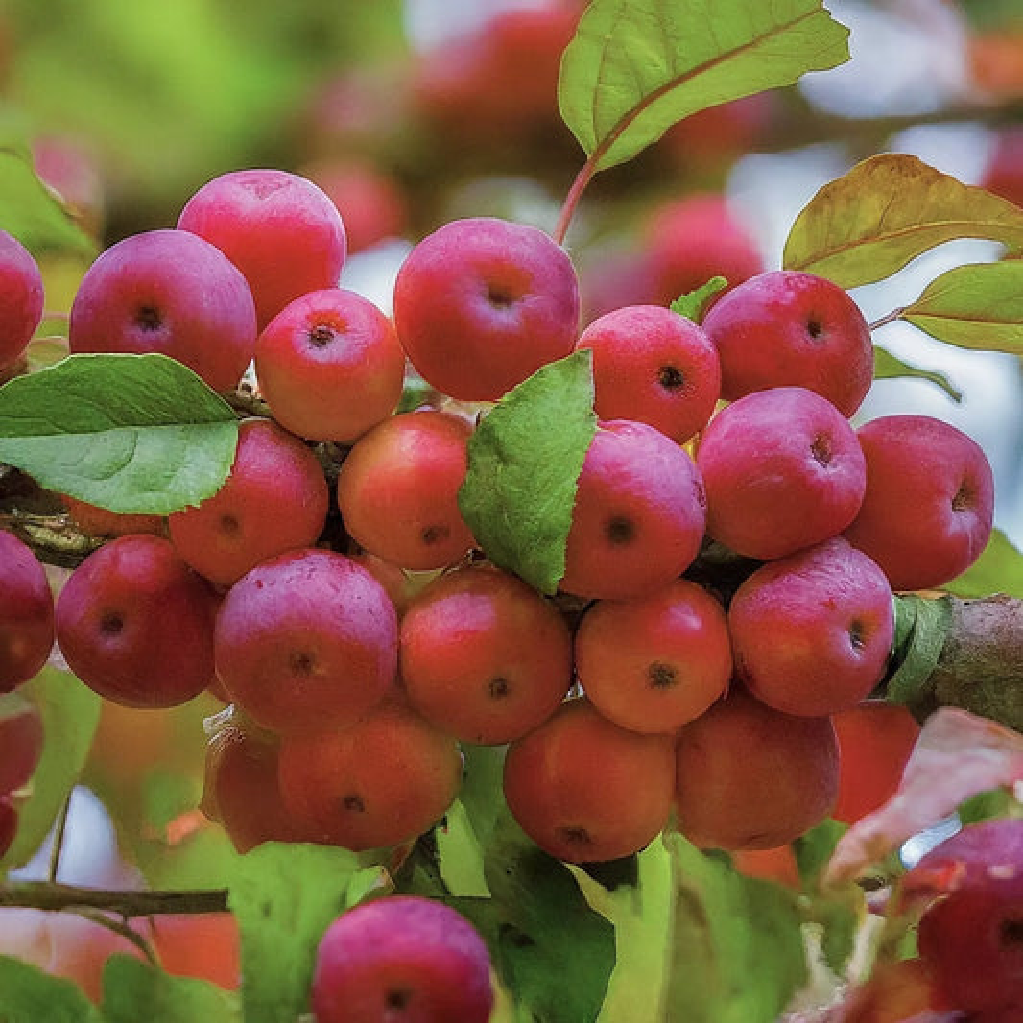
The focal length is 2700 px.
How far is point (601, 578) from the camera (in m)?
0.386
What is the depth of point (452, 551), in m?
0.402
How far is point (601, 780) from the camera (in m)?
0.395
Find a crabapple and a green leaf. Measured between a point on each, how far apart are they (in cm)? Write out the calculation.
Crabapple: at (167, 304), depth ≈ 39.6 cm
Green leaf: at (530, 473), depth ≈ 38.2 cm
Gap across the image ≈ 5.9 cm
Depth gap = 39.6 - 38.2 = 1.4 cm
Total distance = sqrt(gap across the image^2 + depth gap^2) = sqrt(5.9^2 + 1.4^2) = 6.1 cm
